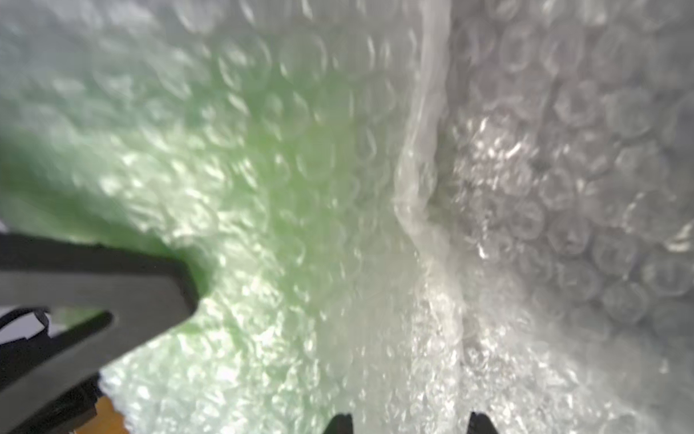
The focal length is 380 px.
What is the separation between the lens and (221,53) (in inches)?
2.85

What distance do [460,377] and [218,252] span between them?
0.084 m

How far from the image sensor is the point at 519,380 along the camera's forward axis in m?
0.110

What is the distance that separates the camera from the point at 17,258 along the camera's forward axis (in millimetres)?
86

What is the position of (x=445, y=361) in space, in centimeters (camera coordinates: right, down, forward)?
(3.4, 4.5, 12.4)

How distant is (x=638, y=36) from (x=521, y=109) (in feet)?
0.081

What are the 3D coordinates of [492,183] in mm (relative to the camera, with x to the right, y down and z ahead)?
(38, -8, 94)

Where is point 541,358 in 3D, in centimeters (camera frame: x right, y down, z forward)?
(5.6, 3.8, 10.2)

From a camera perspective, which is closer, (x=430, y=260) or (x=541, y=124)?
(x=541, y=124)

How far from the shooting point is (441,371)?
0.414 feet

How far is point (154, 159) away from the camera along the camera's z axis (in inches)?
3.40

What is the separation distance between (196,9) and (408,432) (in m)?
0.128

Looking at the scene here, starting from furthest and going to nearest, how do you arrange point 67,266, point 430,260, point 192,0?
point 430,260 > point 67,266 > point 192,0

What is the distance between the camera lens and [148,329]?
99 mm

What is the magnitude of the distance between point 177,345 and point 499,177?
0.323ft

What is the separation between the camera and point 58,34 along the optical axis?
0.071 metres

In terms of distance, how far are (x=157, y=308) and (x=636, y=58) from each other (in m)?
0.113

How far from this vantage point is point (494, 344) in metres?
0.111

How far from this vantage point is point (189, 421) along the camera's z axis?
126 mm

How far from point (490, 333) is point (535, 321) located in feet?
0.049

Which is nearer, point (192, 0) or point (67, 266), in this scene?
point (192, 0)

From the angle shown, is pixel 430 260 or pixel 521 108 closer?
pixel 521 108

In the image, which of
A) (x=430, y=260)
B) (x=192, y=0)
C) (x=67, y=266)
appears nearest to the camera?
(x=192, y=0)
